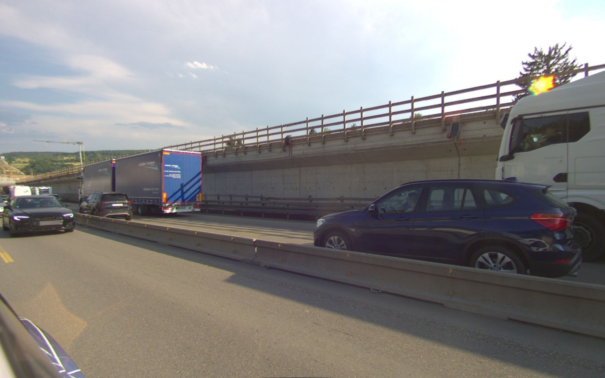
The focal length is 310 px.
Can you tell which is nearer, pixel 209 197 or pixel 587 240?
pixel 587 240

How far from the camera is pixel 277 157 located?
21.2 metres

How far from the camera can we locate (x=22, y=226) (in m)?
11.6

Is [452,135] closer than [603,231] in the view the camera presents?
No

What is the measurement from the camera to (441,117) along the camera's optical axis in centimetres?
1410

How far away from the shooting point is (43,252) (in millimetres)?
8000

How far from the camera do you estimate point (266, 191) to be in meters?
23.6

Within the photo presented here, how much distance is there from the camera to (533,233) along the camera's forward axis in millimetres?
4066

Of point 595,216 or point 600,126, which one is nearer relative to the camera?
point 595,216

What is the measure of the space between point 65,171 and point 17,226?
6345 cm

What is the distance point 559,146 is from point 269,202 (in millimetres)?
16397

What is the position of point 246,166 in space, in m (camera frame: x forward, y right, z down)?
(23.92, -3.93, -1.59)

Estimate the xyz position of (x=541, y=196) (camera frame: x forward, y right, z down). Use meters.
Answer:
(4.60, 3.56, 0.12)

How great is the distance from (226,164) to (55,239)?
15206 millimetres

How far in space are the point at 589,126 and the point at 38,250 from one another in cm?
1318

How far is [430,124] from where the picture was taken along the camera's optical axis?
574 inches

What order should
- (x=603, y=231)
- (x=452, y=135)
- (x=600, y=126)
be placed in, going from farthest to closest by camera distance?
1. (x=452, y=135)
2. (x=600, y=126)
3. (x=603, y=231)

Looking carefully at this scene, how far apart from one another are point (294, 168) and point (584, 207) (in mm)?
18083

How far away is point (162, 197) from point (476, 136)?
16.3m

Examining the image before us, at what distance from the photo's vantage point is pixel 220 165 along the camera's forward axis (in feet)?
84.4

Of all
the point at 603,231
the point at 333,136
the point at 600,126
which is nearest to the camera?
the point at 603,231

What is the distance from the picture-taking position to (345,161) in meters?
18.4

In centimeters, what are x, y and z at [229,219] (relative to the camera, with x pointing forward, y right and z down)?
(1838, -399, 177)
